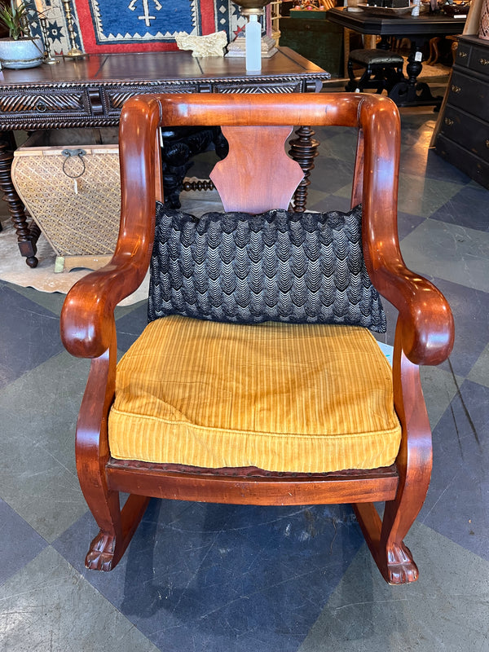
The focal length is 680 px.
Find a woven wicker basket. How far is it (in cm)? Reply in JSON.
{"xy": [72, 192], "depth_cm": 230.9}
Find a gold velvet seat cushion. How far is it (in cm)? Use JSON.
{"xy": [255, 396], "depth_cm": 125.9}
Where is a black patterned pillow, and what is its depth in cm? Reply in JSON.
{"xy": [262, 268], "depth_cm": 143.6}
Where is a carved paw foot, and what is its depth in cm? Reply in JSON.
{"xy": [400, 566], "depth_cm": 135.8}
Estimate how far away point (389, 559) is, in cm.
135.4
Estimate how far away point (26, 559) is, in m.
1.46
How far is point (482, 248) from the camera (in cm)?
271.2
